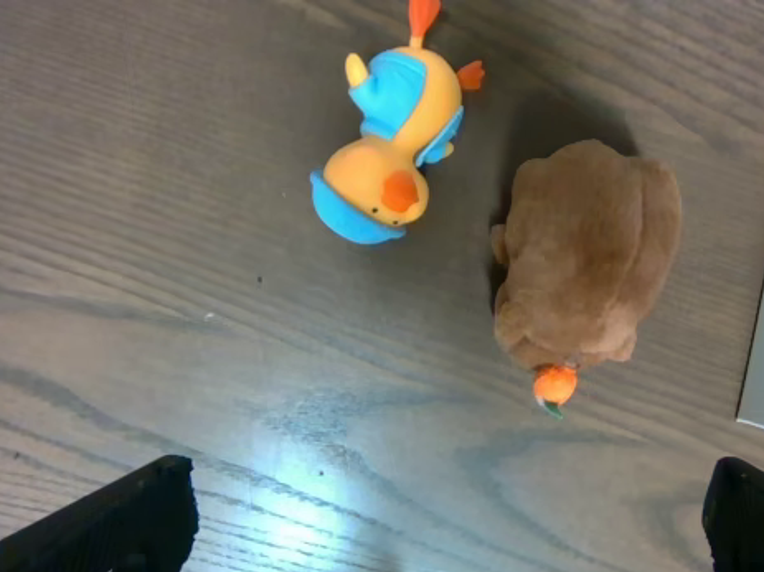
Align with the brown toy at 588,236: left or right?
1) left
2) right
2

Given the gripper's current pointing direction, how far ahead of the fingertips is the brown toy at 588,236?
1) 67mm
2) 143mm
2

